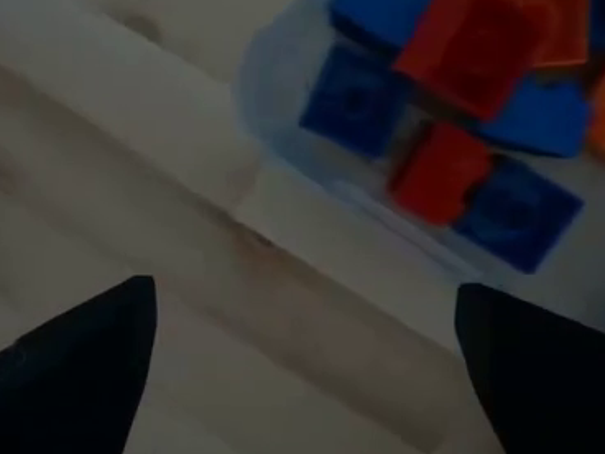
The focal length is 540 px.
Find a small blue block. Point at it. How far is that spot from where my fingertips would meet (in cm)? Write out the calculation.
Where the fingertips would meet: pixel (312, 296), depth ≈ 10.9 cm
Small blue block: pixel (521, 213), depth ≈ 18.8 cm
Ahead = object depth − fingertip depth = 18.8 − 10.9 = 7.9 cm
Right of the fingertips ≈ 8.2 cm
Down from the fingertips ≈ -1.6 cm
Distance = √(ahead² + right² + down²) = √(7.9² + 8.2² + (-1.6)²) = 11.5 cm
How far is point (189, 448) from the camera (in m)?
0.24
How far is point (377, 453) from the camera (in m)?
0.23
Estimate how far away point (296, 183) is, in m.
0.22
